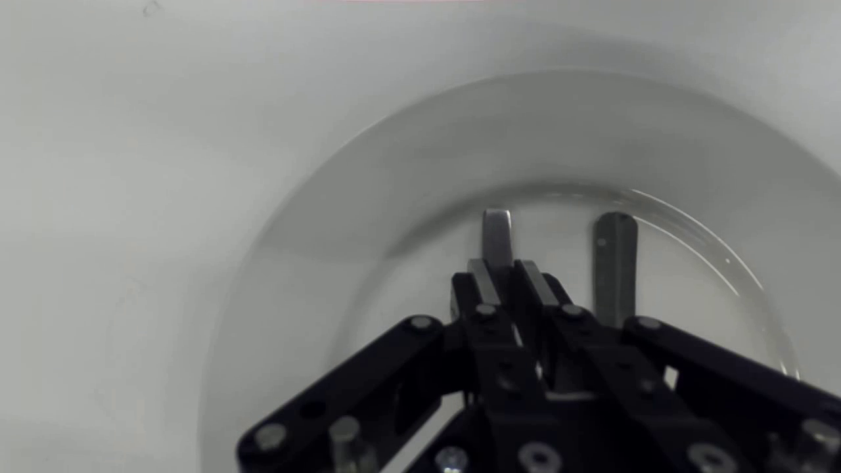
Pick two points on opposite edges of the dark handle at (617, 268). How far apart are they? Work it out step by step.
Physical span ≈ 1.6 cm
Endpoints: (592, 268), (636, 269)
Span in the image = sqrt((636 - 592)^2 + (269 - 268)^2) = 44 px
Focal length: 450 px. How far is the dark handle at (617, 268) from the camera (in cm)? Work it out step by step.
Distance from the camera = focal length * physical span / span in the image = 450 * 1.6 / 44 = 16.4 cm
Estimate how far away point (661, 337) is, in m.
0.114
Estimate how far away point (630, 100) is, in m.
0.166
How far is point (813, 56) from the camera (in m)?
0.190
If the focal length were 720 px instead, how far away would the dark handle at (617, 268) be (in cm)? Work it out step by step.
Distance from the camera = focal length * physical span / span in the image = 720 * 1.6 / 44 = 26.2 cm
